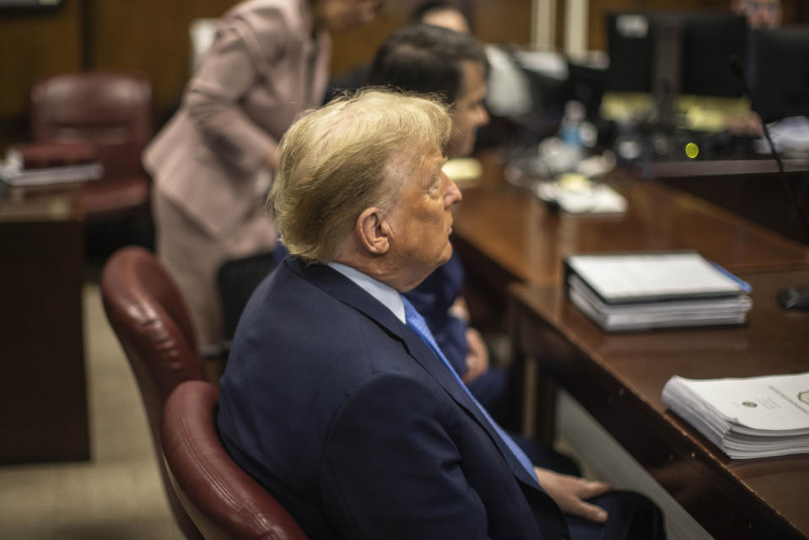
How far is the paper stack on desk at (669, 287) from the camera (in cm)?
176.0
